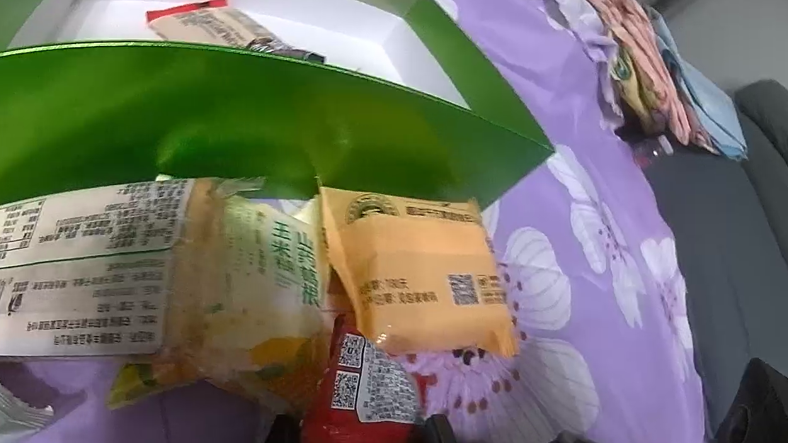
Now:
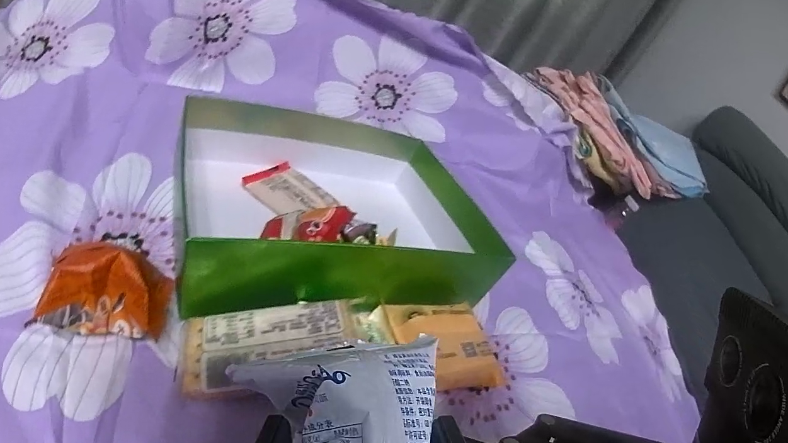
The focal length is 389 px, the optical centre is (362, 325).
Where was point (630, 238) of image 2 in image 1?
[657, 183]
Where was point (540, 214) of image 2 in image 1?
[563, 129]
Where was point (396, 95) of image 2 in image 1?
out of view
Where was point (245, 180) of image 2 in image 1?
[150, 15]
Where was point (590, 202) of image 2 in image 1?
[617, 132]
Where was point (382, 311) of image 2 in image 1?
[318, 200]
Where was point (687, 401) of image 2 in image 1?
[695, 382]
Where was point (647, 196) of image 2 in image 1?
[684, 141]
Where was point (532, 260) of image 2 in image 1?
[556, 175]
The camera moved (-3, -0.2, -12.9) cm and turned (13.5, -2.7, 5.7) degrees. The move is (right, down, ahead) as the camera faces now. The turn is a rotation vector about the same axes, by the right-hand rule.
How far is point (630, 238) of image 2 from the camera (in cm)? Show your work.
Same point in image 1: (657, 183)
Lens distortion: too large to triangulate
Depth by eye ≈ 70.3 cm
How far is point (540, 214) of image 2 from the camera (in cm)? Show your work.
Same point in image 1: (563, 129)
Lens distortion: too large to triangulate
Depth by eye ≈ 65.9 cm
